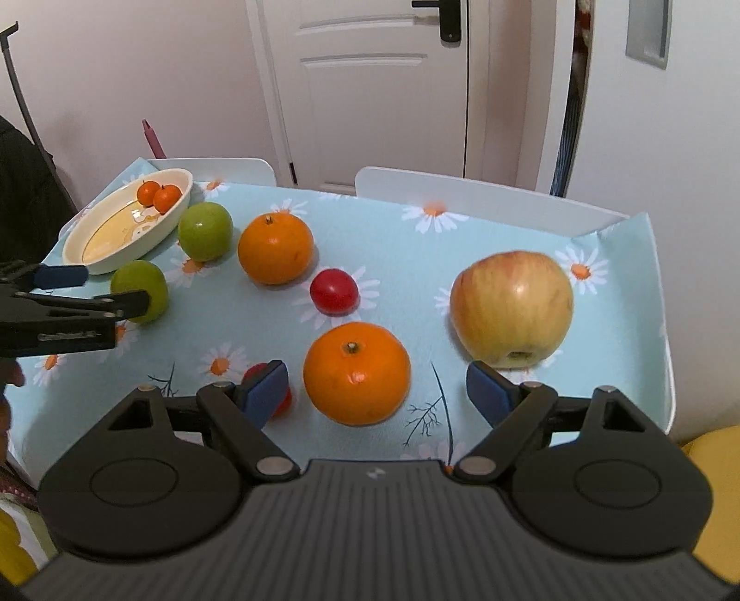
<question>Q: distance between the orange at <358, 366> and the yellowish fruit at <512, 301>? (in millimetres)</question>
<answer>82 millimetres</answer>
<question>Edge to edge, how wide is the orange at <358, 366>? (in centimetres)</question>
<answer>5.6 centimetres</answer>
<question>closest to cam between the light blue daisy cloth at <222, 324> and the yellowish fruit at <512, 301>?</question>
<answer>the yellowish fruit</answer>
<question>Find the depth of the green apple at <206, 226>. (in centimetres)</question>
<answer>27.0 centimetres</answer>
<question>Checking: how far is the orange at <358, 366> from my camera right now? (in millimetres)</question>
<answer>165 millimetres</answer>
